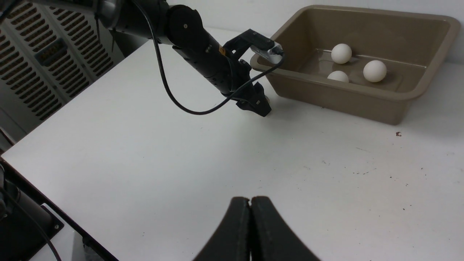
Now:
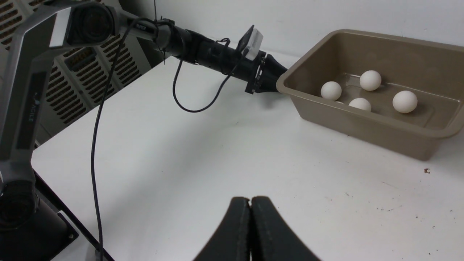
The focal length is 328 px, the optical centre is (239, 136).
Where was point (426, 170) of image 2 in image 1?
[397, 133]
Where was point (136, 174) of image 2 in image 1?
[117, 162]
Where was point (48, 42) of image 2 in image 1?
moved
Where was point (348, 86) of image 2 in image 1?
[320, 61]
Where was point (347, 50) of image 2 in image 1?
[317, 25]
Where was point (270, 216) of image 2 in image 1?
on the gripper
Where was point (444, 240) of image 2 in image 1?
[417, 195]
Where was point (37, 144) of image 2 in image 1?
[13, 141]
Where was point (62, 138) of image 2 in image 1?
[39, 133]
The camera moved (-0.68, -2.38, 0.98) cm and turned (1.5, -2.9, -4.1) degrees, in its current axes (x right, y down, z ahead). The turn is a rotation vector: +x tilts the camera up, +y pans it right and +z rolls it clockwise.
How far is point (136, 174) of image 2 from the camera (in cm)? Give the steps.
In image 1: (117, 162)
Lens distortion: small
With the camera's turn undone = (117, 162) rotated by (-1.5, 2.9, 4.1) degrees = (134, 162)
Parallax in y = 162 - 174 = -12 px
Pixels from centre = 162 - 136 = 26 px
Depth = (focal length × move down - pixels from centre × move ahead) / parallax = (328 × (-2.38) - 26 × 0.98) / (-12) = (-780.64 - 25.48) / (-12) = -806.12 / (-12) = 67.2 cm
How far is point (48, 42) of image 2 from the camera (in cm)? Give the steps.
In image 1: it moved, so can't triangulate
Estimated depth ≈ 45.3 cm
